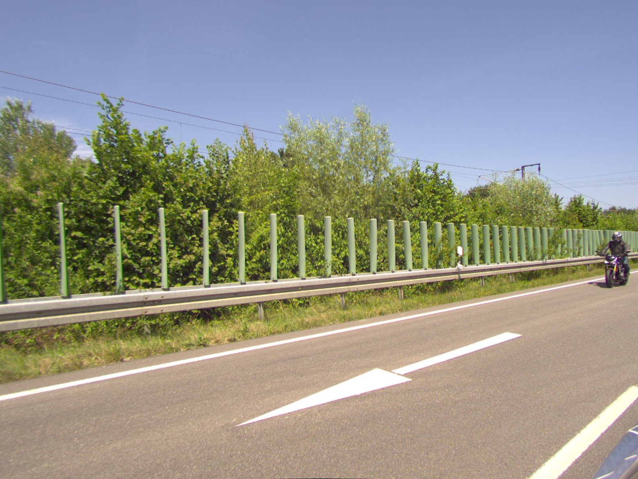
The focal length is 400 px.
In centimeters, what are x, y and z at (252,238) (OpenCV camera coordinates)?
(-157, -1, 934)

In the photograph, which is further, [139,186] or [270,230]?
[270,230]

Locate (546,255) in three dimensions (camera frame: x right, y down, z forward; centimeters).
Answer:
(836, 55, 1442)

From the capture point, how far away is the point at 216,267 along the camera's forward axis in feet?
29.0

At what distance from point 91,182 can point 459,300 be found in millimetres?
8650

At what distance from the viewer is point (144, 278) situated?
771cm

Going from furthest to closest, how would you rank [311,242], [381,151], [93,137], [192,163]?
[381,151], [311,242], [192,163], [93,137]

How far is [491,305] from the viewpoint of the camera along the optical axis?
8.84m

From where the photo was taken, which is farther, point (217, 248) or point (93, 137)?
point (217, 248)

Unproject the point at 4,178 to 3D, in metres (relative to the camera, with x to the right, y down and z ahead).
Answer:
(-5.55, -1.04, 7.03)

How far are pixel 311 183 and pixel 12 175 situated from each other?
819 centimetres

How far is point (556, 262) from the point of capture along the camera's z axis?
49.5 feet

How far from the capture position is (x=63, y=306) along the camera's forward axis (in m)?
4.99

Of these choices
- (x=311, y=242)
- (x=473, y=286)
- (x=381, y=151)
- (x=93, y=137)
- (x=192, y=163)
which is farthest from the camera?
(x=381, y=151)

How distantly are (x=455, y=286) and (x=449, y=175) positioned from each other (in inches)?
199

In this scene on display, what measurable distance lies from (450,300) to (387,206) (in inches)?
184

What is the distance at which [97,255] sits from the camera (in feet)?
24.5

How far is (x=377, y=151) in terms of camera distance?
13.2 m

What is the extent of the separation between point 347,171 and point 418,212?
120 inches

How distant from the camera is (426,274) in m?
9.89

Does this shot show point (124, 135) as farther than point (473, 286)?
No

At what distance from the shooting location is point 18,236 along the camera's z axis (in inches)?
270

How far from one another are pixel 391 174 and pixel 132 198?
8.03 meters
